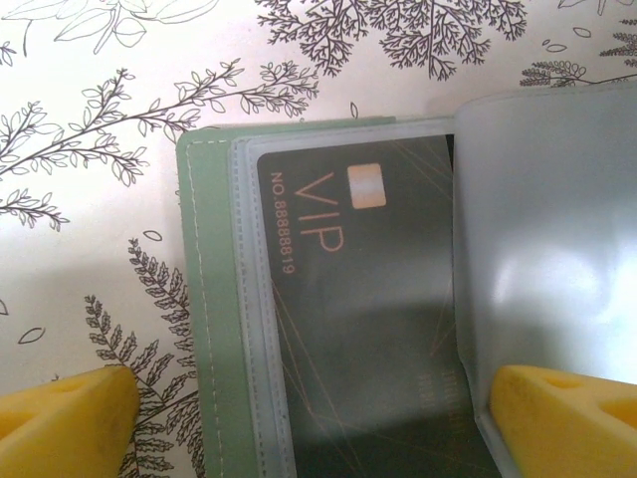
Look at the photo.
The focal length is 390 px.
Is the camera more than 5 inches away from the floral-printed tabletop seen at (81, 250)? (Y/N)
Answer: N
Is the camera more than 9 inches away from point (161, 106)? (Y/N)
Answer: N
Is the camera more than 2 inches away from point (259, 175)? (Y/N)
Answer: Y
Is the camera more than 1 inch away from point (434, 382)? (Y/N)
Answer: Y
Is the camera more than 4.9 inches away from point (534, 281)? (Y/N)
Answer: N
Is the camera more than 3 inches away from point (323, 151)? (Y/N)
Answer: Y
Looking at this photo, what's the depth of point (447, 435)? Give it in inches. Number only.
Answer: 4
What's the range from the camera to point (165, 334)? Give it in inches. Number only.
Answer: 4
